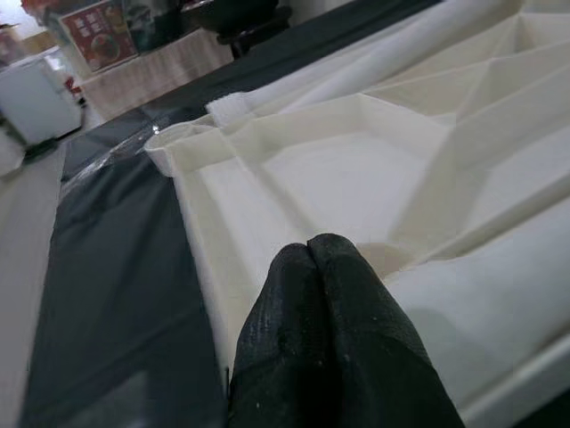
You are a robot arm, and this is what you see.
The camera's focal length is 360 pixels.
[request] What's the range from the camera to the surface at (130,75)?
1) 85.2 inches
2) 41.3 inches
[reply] 2
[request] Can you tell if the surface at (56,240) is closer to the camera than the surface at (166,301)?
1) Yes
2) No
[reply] 2
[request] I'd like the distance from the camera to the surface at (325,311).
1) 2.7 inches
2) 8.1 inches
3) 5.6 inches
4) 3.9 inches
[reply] 1
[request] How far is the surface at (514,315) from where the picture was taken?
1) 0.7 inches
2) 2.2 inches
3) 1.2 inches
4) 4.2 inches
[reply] 4
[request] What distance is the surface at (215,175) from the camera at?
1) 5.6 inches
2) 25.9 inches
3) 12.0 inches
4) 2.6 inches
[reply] 3
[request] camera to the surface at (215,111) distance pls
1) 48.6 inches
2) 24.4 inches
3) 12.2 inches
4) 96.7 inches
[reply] 3
